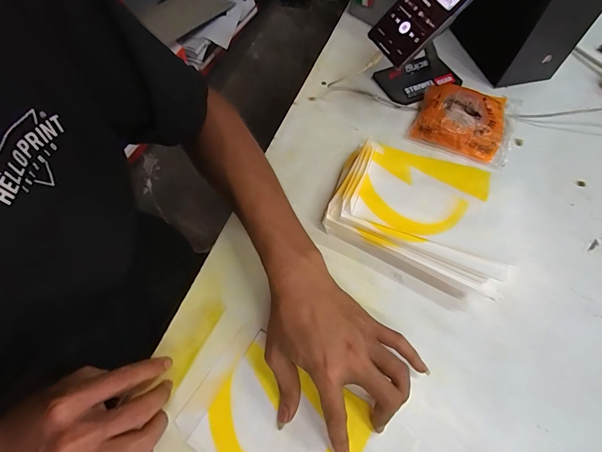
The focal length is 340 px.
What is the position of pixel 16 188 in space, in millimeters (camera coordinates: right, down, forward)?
(-200, -26, 240)

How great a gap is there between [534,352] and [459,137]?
0.28 metres

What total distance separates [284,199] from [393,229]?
12.5 cm

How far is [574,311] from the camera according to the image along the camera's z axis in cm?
38.0

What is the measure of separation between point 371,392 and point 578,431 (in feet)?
0.71

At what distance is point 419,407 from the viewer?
12.93 inches

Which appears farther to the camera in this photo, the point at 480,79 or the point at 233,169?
the point at 480,79

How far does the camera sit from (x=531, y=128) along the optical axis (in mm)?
511

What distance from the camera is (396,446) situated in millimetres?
314

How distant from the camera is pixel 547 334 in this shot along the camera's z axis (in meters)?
0.37

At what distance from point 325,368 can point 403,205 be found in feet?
0.67

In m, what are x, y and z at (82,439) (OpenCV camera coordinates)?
(-0.160, 0.156, 0.250)

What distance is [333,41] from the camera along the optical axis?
59.6cm

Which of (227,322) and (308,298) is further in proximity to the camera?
(227,322)

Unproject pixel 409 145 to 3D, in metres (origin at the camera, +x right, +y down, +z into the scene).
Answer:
(0.158, -0.116, 0.497)

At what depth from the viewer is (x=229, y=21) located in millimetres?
1474

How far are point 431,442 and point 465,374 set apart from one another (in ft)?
0.25

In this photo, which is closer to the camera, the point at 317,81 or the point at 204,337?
the point at 204,337

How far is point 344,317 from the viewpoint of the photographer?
11.98 inches

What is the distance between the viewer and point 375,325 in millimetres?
321

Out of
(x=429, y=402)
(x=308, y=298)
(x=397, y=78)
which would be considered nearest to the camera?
(x=308, y=298)

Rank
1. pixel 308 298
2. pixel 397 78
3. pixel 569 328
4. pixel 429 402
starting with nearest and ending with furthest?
1. pixel 308 298
2. pixel 429 402
3. pixel 569 328
4. pixel 397 78

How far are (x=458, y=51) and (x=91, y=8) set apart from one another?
0.56 meters
